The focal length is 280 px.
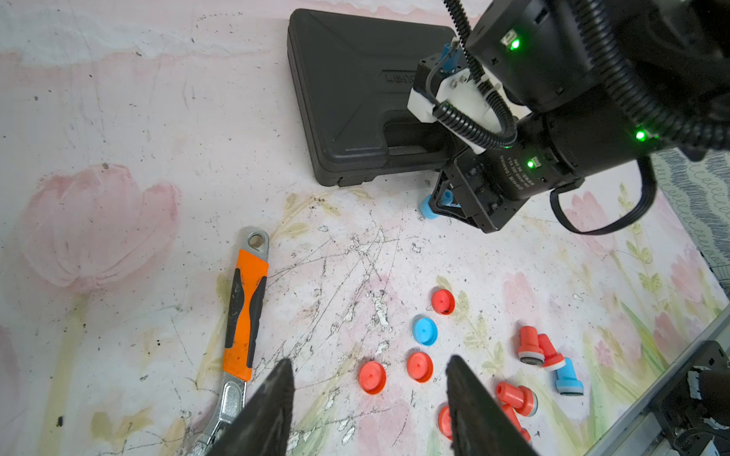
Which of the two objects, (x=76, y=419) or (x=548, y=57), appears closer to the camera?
(x=548, y=57)

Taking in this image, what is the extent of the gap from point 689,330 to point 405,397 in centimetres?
50.1

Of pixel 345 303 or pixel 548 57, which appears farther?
pixel 345 303

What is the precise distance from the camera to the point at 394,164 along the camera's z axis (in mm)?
310

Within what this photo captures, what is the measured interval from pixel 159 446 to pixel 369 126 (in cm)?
30.2

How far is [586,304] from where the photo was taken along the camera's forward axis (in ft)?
1.289

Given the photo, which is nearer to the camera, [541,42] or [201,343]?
[541,42]

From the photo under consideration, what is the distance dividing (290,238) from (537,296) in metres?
0.321

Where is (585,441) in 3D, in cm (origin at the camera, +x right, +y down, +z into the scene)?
(25.5, 22.9, 33.1)

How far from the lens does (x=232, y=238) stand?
10.90 inches

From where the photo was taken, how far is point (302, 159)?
1.062 ft

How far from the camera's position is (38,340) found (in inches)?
8.55

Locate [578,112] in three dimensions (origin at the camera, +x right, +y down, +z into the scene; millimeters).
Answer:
(127, -64, 162)

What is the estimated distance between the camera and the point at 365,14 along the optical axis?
0.430 m

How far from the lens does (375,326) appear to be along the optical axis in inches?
11.61

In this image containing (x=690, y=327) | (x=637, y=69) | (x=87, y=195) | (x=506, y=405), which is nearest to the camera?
(x=637, y=69)

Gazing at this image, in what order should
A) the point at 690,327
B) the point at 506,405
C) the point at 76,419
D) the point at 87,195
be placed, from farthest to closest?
the point at 690,327 > the point at 506,405 > the point at 87,195 > the point at 76,419

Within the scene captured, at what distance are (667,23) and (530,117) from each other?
8.4 centimetres

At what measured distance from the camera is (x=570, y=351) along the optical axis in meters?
0.361

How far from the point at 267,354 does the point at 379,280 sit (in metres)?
0.126

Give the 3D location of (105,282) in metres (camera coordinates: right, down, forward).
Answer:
(-0.212, 0.041, 0.238)

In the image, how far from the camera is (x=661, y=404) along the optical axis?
0.368 m

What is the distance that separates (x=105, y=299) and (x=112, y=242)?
0.045 meters
